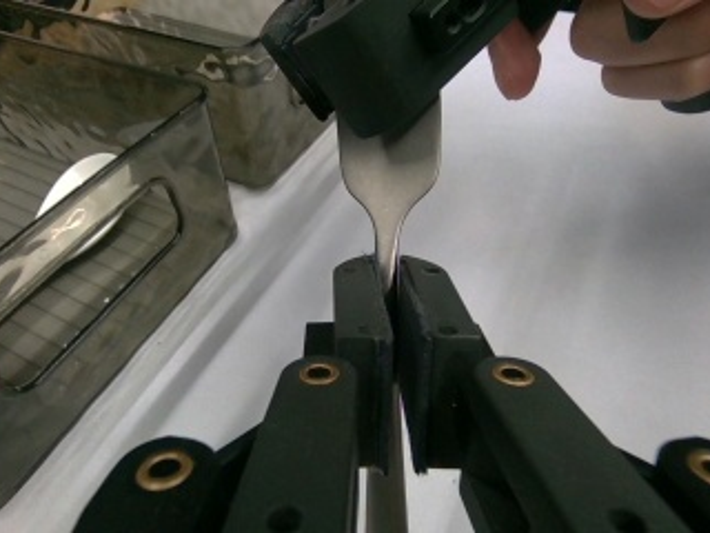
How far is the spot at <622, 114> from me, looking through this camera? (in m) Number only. 0.307
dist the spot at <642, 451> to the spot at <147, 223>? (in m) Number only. 0.233
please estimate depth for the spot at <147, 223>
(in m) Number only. 0.238
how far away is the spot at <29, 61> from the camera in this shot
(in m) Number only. 0.221
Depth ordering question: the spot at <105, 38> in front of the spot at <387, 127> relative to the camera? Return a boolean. false
